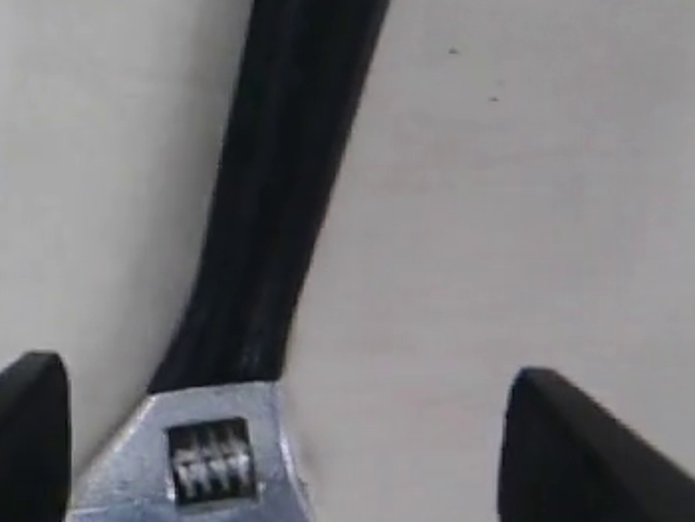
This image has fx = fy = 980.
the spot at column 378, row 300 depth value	7 in
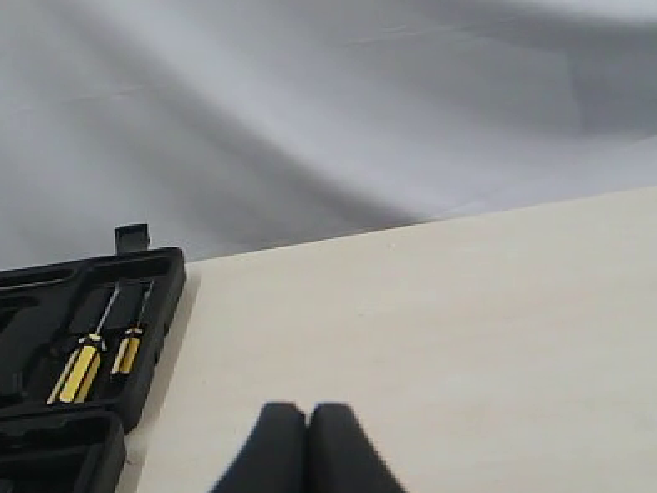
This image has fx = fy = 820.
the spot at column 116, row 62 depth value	36 in
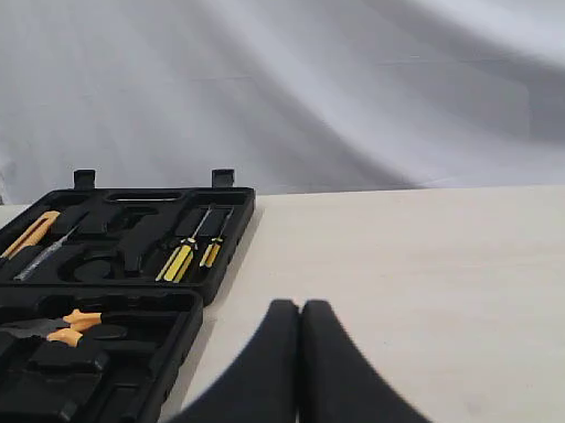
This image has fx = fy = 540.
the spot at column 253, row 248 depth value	23 in
